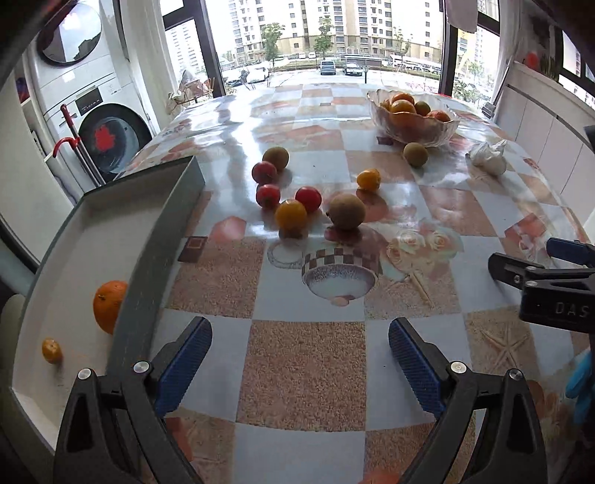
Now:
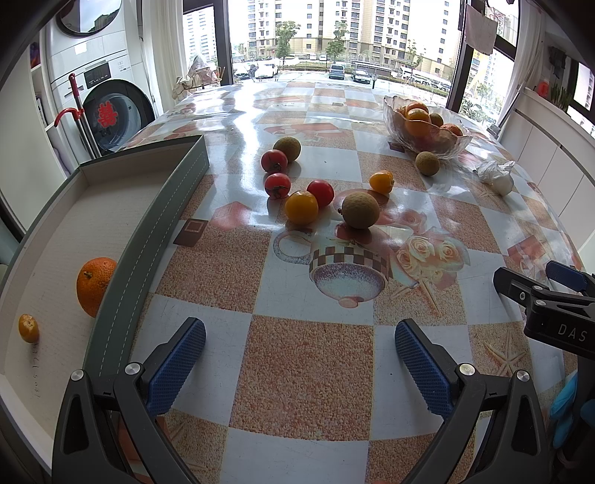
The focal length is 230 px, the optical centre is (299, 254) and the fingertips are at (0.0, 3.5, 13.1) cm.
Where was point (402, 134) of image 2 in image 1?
[389, 128]
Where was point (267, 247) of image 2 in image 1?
[262, 256]
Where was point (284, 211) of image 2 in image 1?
[276, 220]
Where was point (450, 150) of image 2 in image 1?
[438, 137]
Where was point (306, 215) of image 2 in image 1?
[295, 222]
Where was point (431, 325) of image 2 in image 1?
[424, 317]
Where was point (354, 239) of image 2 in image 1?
[343, 239]
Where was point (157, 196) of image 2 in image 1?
[158, 218]
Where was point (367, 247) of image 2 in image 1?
[357, 246]
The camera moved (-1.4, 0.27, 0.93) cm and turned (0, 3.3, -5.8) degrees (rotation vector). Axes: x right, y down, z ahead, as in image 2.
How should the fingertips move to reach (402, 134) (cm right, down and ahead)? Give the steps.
Same point in image 1: (389, 128)
Lens distortion: too large to triangulate
Depth ≈ 22.7 cm
Right of the camera ≈ 12.3 cm
Down from the camera ≈ -14.3 cm
Offset = (right, down, depth) − fingertips = (12.3, -14.3, 22.7) − (0.0, 3.5, 13.1) = (12.3, -17.8, 9.6) cm
Between the fingers? no
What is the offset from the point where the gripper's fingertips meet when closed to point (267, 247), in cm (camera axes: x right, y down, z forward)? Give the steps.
Same point in image 1: (262, 256)
Lens distortion: small
With the camera's turn undone = (262, 256) rotated by (0, -3.3, 5.8) degrees = (248, 252)
Shift in x = 248 − 267 = -19 px
Pixels from centre = 248 − 299 = -51 px
Depth = (focal length × move right − pixels from centre × move ahead) ÷ shift = (230 × (-1.4) − (-51) × 0.93) ÷ (-19) = (-322 − (-47.43)) ÷ (-19) = -274.57 ÷ (-19) = 14.5 cm
Right of the camera = (x − centre x) × depth ÷ focal length = (267 − 299) × 14.5 ÷ 230 = -2.0 cm
Down from the camera = (y − centre y) × depth ÷ focal length = (247 − 254) × 14.5 ÷ 230 = -0.4 cm
Offset = (right, down, depth) − fingertips = (-2.0, -0.4, 14.5) − (0.0, 3.5, 13.1) = (-2.0, -3.9, 1.4) cm
Between the fingers? no
